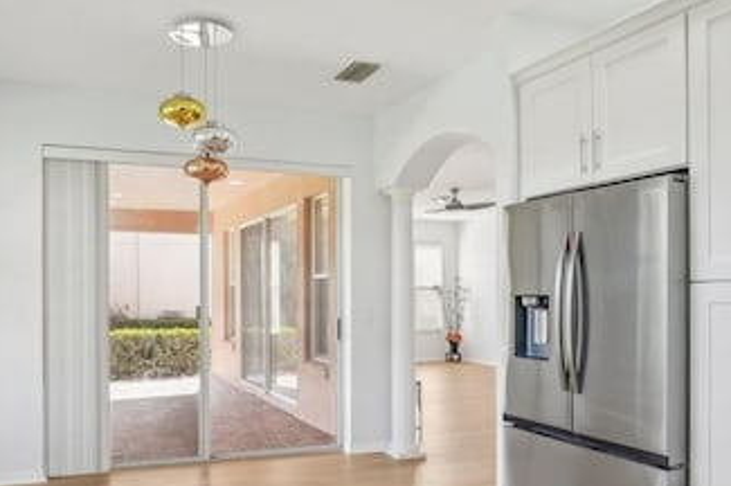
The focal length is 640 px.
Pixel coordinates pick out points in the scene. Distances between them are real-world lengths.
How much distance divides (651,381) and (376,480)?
2446 mm

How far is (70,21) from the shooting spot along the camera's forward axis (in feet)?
11.4

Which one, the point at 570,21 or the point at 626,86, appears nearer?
the point at 626,86

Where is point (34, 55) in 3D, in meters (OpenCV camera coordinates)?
(-2.13, -1.20, 3.93)

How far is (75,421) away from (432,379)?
6.94 meters

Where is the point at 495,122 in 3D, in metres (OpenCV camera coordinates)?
(0.73, -0.69, 4.02)

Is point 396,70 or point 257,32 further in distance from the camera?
point 396,70

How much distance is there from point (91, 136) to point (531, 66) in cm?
306

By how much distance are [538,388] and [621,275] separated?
29.3 inches

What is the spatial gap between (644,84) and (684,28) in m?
0.25

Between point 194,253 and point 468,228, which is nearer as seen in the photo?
point 194,253

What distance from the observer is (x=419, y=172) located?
536 centimetres

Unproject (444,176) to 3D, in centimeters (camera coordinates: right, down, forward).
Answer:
(98, -85, 900)

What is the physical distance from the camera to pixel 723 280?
2.73 metres

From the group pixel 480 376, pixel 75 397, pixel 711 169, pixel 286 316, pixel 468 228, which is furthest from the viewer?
pixel 468 228

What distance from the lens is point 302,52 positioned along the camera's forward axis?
4165mm

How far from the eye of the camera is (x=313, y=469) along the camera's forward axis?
4.89 metres

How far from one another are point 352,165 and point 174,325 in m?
2.04

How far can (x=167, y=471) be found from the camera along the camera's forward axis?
4673 mm

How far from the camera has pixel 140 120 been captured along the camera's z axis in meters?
4.78

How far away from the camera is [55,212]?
4559 mm

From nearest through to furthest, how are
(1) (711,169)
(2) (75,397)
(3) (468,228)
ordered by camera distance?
1. (1) (711,169)
2. (2) (75,397)
3. (3) (468,228)

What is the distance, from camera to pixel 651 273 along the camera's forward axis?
9.32 feet
